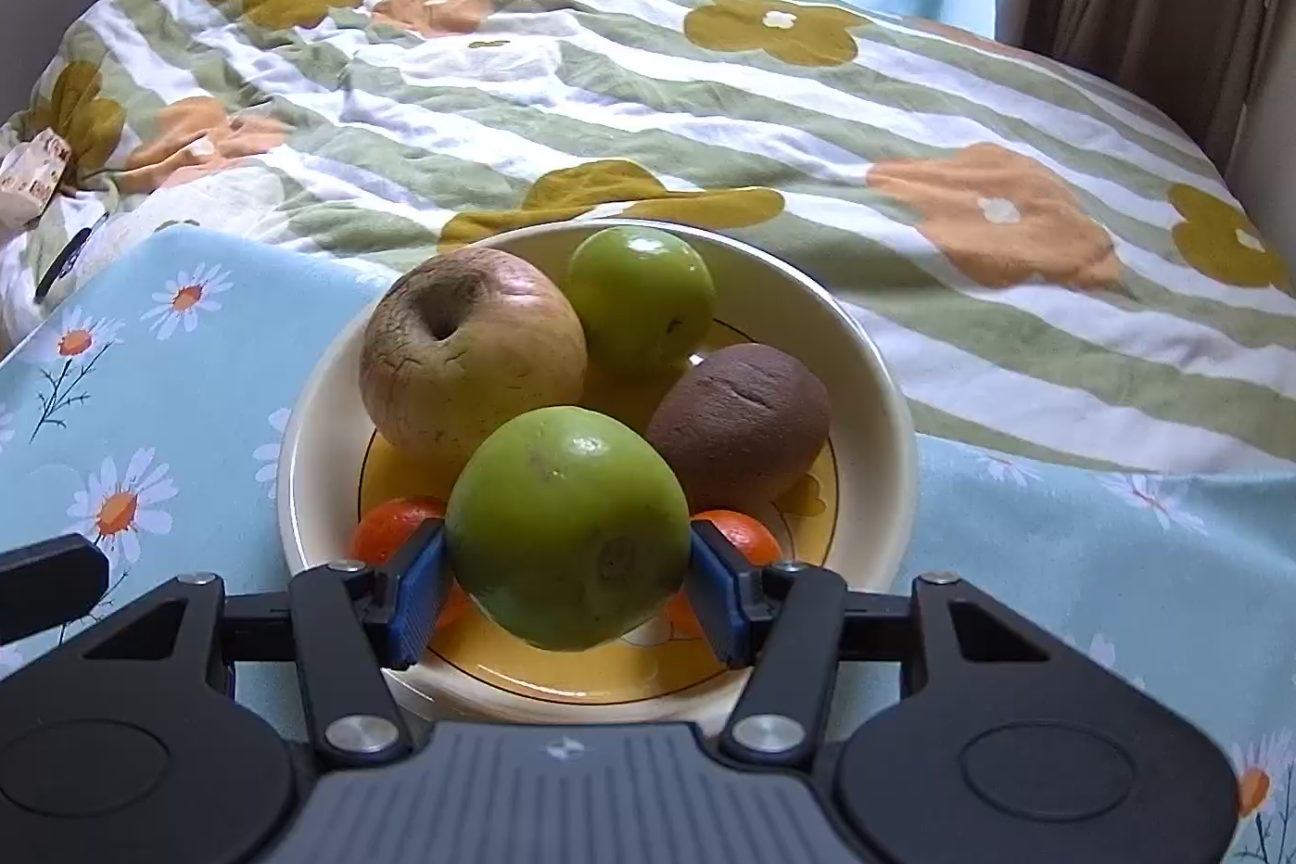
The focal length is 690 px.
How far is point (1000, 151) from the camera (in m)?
0.666
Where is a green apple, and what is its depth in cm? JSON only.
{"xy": [569, 528], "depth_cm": 11.7}
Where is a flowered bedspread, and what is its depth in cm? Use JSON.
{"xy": [648, 97], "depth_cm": 79.4}
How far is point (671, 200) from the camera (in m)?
0.601
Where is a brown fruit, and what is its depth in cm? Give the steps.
Pixel: (741, 426)
Opposite edges: (685, 375), (796, 486)
Size in the image = √((796 − 685)² + (486 − 375)²) = 157 px
True size ≈ 4.8 cm
Distance from the camera = focal length × true size ÷ size in the image = 690 × 4.8 ÷ 157 = 21.1 cm
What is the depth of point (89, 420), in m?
0.276
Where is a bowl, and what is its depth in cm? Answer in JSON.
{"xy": [880, 394], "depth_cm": 20.8}
